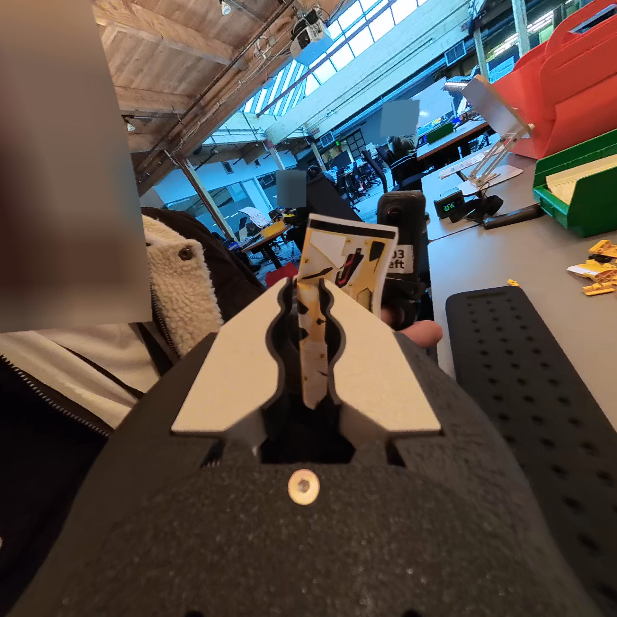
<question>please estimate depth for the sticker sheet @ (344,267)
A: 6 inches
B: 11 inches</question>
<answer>A: 6 inches</answer>
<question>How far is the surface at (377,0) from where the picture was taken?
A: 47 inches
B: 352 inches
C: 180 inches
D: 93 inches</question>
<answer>C: 180 inches</answer>
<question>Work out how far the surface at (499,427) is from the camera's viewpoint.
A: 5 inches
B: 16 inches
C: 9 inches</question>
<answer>C: 9 inches</answer>
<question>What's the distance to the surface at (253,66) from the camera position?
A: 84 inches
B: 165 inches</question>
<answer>B: 165 inches</answer>
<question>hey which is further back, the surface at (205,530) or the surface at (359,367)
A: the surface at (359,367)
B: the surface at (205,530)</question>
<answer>A: the surface at (359,367)</answer>
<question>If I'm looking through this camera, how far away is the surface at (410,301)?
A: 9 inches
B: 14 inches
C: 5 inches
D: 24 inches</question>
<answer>A: 9 inches</answer>
